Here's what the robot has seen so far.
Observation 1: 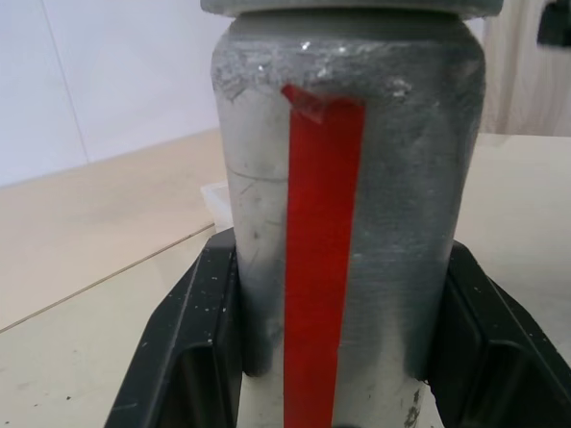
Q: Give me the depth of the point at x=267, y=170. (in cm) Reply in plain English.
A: Looking through the camera, the point at x=267, y=170 is about 5.9 centimetres away.
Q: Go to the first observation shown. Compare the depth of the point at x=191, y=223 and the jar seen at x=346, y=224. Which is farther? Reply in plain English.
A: Of the point at x=191, y=223 and the jar seen at x=346, y=224, the more remote from the camera is the point at x=191, y=223.
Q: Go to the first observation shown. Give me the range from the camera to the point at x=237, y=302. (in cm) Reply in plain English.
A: Looking through the camera, the point at x=237, y=302 is about 7.1 centimetres away.
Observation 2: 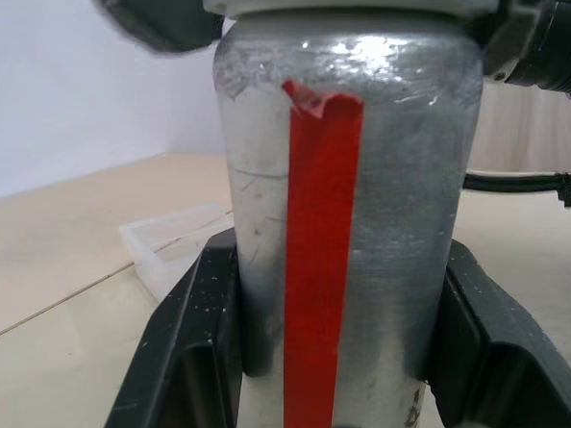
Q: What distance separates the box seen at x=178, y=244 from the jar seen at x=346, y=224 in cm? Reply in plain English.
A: From the box seen at x=178, y=244 to the jar seen at x=346, y=224 it is 31.1 centimetres.
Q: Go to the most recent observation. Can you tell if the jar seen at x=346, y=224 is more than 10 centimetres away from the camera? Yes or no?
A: No
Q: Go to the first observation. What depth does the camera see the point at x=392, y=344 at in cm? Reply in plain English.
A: The point at x=392, y=344 lies at roughly 6.7 centimetres from the camera.
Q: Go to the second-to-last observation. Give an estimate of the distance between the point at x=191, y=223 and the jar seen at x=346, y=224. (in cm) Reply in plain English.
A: The 3D distance between the point at x=191, y=223 and the jar seen at x=346, y=224 comes to 31.1 centimetres.
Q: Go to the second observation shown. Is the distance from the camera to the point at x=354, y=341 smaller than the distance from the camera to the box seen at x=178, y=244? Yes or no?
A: Yes
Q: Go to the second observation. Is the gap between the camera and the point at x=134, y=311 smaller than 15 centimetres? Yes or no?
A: No
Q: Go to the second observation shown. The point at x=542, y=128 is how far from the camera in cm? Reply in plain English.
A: Measured from the camera, the point at x=542, y=128 is 79.2 centimetres away.
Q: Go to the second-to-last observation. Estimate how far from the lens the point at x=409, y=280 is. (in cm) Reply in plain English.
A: The distance from the camera to the point at x=409, y=280 is 6.2 centimetres.
